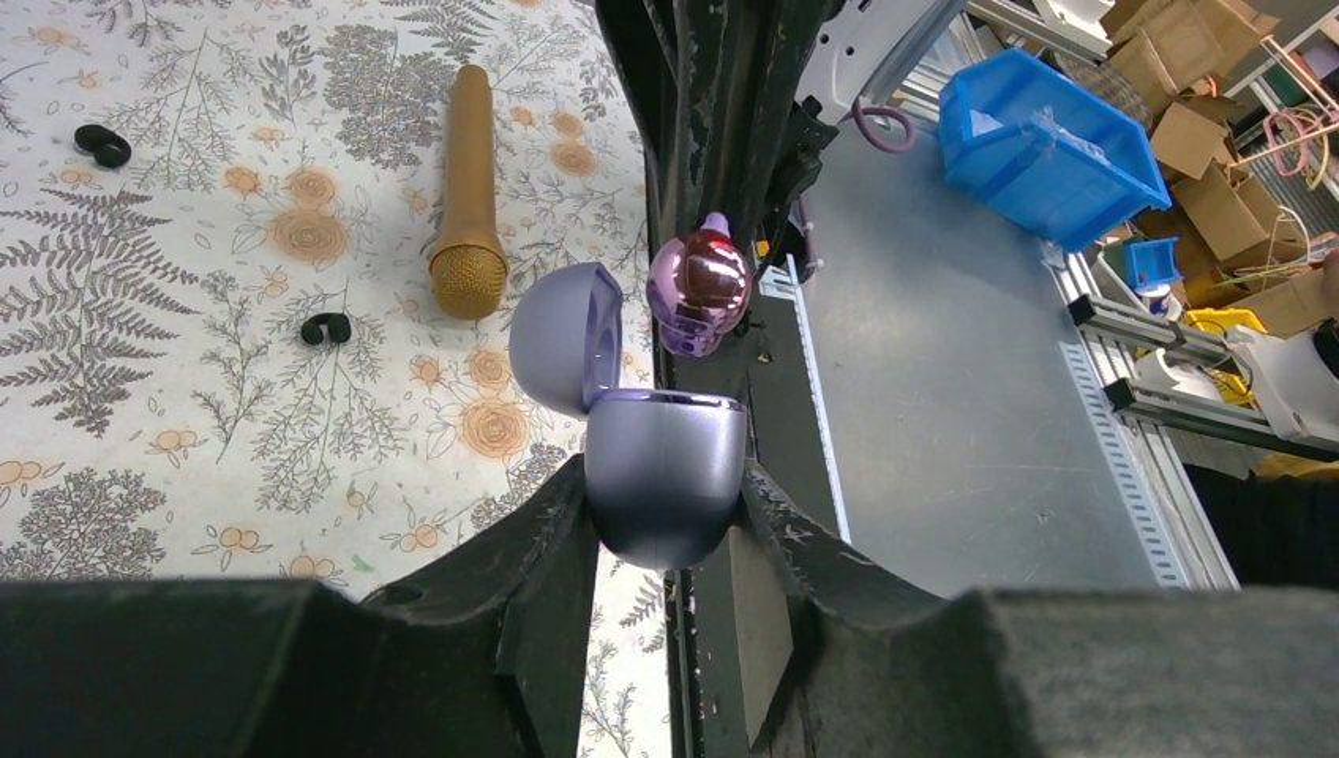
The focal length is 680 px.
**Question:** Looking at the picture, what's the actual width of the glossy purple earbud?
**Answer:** 2 centimetres

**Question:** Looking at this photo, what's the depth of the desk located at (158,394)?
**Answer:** 35 centimetres

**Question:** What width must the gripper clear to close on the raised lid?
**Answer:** 2 centimetres

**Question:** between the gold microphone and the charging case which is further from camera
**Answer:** the gold microphone

